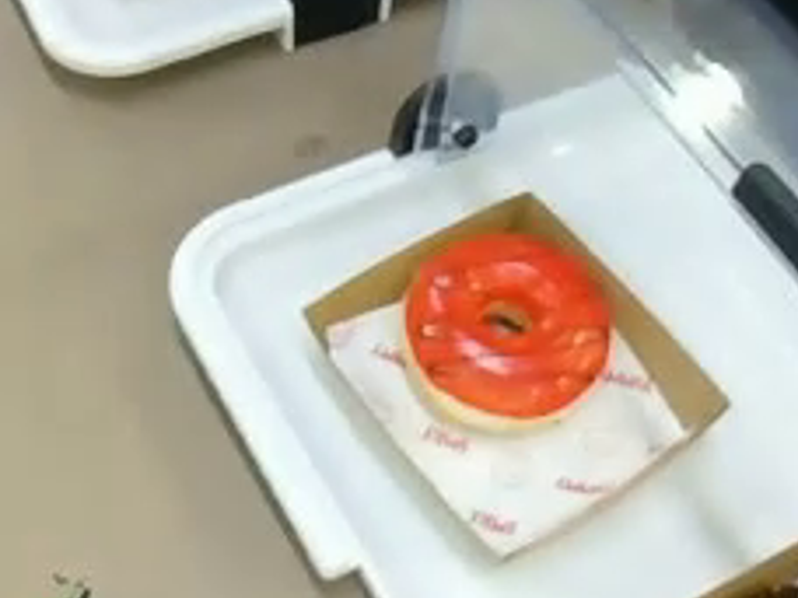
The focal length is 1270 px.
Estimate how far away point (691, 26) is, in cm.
45.0
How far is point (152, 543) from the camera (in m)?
0.503
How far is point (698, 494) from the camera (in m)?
0.532
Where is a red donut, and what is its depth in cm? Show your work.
Location: (509, 323)
Edge pixels: (407, 330), (610, 330)
Apparent span = 610 - 407 = 203 px
True span ≈ 8.7 cm
Depth = focal length * true span / apparent span = 1270 * 8.7 / 203 = 54.4 cm
